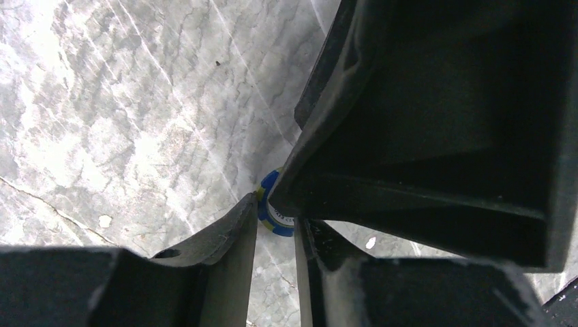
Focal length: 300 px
How far the fingers are from the poker chip at pixel [279, 224]?
A: 3.0 cm
B: 1.7 cm
C: 5.3 cm
Answer:
B
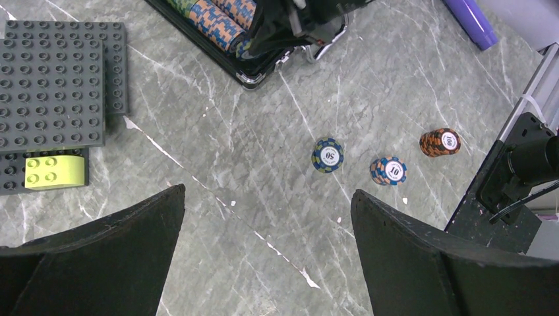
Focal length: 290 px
How far the fingers are from the poker chip at pixel [327, 158]?
A: 24.6 cm
B: 49.2 cm
Answer:
A
